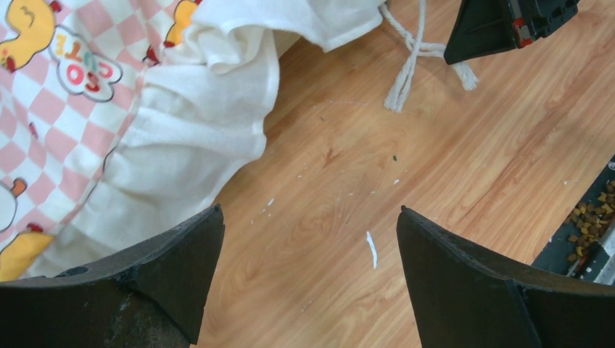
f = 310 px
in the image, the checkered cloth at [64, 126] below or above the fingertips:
above
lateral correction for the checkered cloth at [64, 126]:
left
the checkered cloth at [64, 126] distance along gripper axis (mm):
55
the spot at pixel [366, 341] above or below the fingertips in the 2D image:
below
